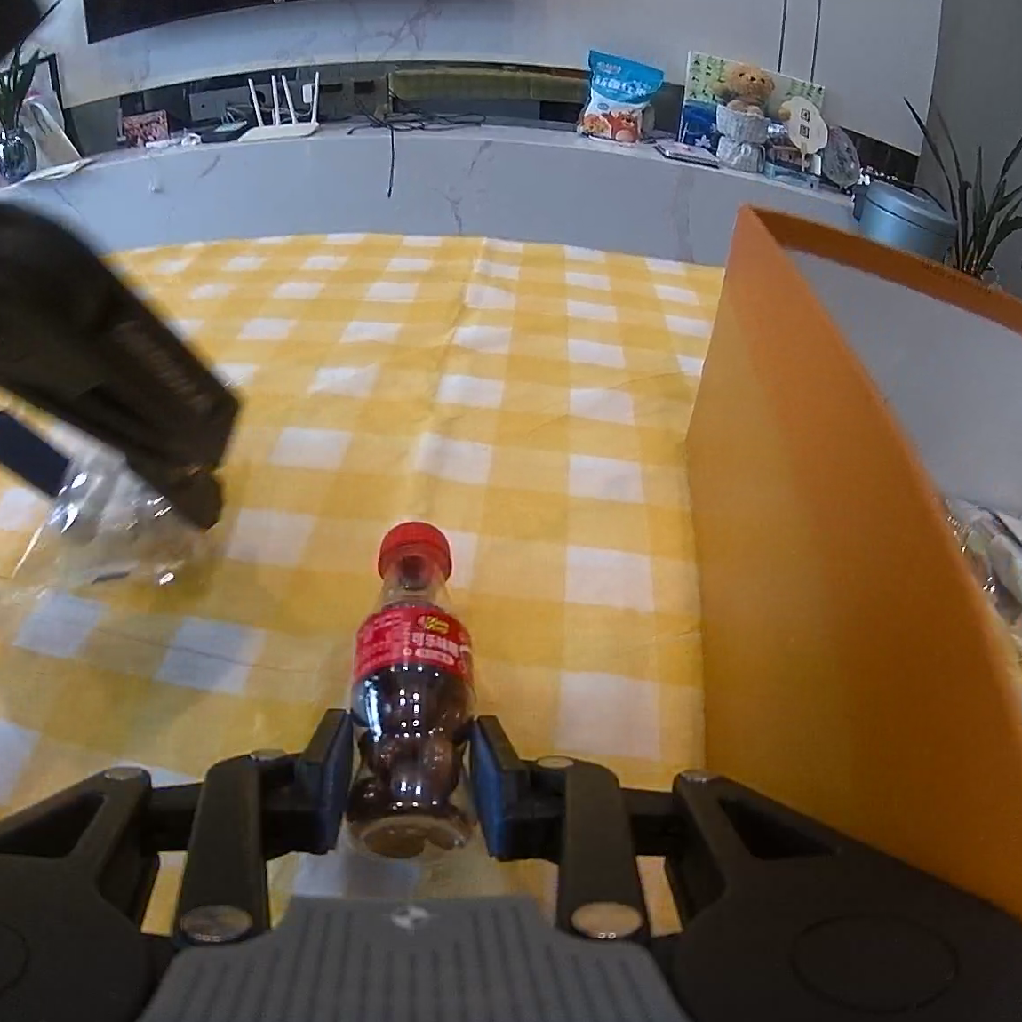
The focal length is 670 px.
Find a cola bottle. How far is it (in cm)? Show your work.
Pixel: (411, 697)
Edges: (352, 689), (472, 690)
Span in pixels = √((472 − 352)² + (690 − 689)²) = 120 px
True span ≈ 2.4 cm
Depth = focal length × true span ÷ span in pixels = 670 × 2.4 ÷ 120 = 13.4 cm
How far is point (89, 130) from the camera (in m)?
1.595
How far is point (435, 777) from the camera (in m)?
0.118
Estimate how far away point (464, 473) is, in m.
0.247
